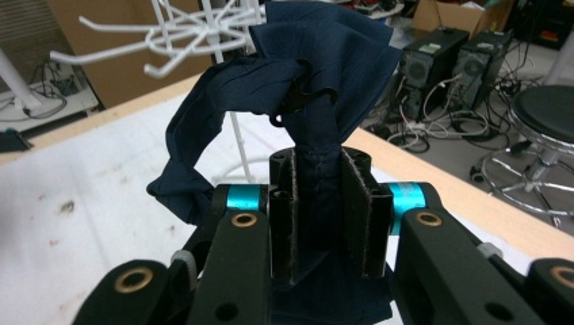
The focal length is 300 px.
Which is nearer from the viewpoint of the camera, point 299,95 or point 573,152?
point 299,95

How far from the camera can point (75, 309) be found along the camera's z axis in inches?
10.89

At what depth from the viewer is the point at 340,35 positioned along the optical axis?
0.10m

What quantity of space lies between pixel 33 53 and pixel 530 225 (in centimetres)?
280.7

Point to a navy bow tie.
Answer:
(318, 81)

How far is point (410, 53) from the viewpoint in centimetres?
140.3

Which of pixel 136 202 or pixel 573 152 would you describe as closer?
pixel 136 202

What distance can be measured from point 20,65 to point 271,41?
275.1 cm

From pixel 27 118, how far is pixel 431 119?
2231 millimetres

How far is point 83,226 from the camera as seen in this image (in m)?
0.35

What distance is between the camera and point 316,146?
93 mm

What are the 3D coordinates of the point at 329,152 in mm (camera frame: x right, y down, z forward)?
(13, -3, 93)

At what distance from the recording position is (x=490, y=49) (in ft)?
4.53

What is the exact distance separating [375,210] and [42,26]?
9.073 ft

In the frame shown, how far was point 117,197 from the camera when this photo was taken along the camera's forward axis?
15.13 inches

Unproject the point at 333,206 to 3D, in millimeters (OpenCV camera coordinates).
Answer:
(15, 14, 93)

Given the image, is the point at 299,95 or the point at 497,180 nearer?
the point at 299,95

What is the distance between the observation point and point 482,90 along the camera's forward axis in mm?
1483
